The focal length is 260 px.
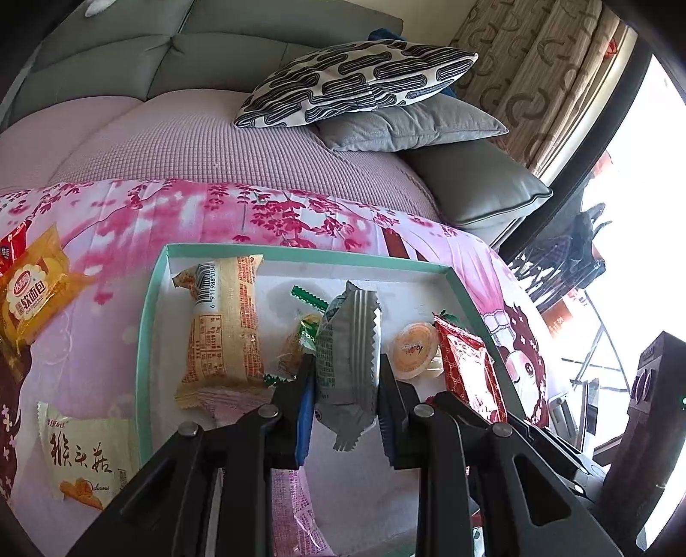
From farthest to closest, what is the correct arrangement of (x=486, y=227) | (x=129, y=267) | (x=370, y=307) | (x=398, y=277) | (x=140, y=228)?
(x=486, y=227) → (x=398, y=277) → (x=140, y=228) → (x=129, y=267) → (x=370, y=307)

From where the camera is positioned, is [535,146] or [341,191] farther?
[535,146]

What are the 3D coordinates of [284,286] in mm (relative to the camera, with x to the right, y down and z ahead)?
(-47, -7, 211)

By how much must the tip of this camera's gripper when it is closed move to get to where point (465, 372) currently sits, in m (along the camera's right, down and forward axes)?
(0.080, 0.015, 0.021)

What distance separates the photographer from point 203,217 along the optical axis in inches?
8.60

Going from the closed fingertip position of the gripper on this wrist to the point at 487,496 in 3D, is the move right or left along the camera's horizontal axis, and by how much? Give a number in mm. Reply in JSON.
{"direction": "right", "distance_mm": 41}

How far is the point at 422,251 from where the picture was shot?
32.7 cm

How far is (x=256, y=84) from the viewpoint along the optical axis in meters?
0.56

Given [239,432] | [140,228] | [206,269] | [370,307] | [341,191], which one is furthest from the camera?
[341,191]

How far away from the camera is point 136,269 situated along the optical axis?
163mm

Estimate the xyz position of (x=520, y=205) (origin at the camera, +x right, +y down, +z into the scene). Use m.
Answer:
(0.377, -0.191, 0.440)

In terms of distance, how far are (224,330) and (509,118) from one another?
95.4cm

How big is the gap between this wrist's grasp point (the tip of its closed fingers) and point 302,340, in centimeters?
3.3

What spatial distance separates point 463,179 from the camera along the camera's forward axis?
1.473ft

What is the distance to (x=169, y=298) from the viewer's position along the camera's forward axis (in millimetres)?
162

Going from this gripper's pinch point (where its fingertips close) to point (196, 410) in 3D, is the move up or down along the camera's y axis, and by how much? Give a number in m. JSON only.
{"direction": "down", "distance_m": 0.034}

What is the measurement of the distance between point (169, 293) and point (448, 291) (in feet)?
0.90

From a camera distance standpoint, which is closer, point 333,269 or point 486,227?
point 333,269

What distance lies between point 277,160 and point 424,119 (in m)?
0.30

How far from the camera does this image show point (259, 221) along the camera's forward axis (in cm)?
24.2

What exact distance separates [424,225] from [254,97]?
36.6cm

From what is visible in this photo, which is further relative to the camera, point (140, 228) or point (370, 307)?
point (140, 228)

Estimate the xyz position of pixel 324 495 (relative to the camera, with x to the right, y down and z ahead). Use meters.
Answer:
(-0.010, 0.121, 0.126)

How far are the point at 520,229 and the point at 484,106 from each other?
49.1 centimetres

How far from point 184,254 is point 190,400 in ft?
0.34

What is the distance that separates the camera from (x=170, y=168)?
254 mm

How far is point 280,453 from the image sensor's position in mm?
65
